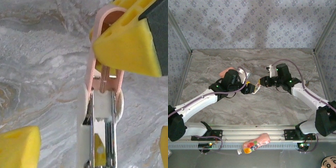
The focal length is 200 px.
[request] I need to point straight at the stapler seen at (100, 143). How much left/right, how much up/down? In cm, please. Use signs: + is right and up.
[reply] 0.0, -3.2
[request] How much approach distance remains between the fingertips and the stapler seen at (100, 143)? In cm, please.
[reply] 2.6
